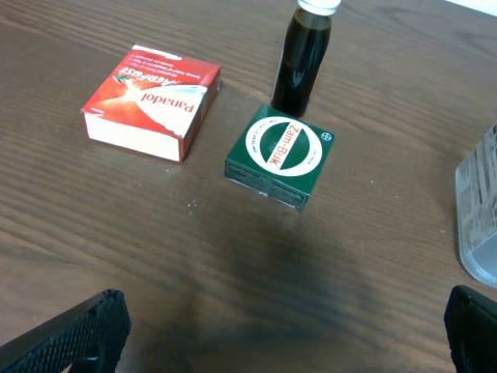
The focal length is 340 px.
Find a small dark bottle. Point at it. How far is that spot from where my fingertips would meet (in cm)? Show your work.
Where the fingertips would meet: pixel (275, 306), depth: about 9.5 cm
Small dark bottle: pixel (308, 36), depth: about 23.7 cm
Ahead = object depth - fingertip depth = 23.7 - 9.5 = 14.2 cm
Right of the fingertips: about 2.1 cm
Down from the fingertips: about -14.0 cm
Straight-line distance = sqrt(ahead^2 + right^2 + down^2) = sqrt(14.2^2 + 2.1^2 + (-14.0)^2) = 20.1 cm
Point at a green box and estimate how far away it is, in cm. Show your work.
Pixel: (278, 155)
Opposite edges: (239, 139), (319, 173)
Size in the image = sqrt((319 - 239)^2 + (173 - 139)^2) = 87 px
Actual size: about 6.1 cm
Distance = focal length * actual size / size in the image = 340 * 6.1 / 87 = 23.8 cm
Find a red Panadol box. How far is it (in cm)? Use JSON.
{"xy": [146, 108], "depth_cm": 23.4}
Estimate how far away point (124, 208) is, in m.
0.218
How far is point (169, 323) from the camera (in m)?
0.185
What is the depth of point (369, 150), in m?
0.292
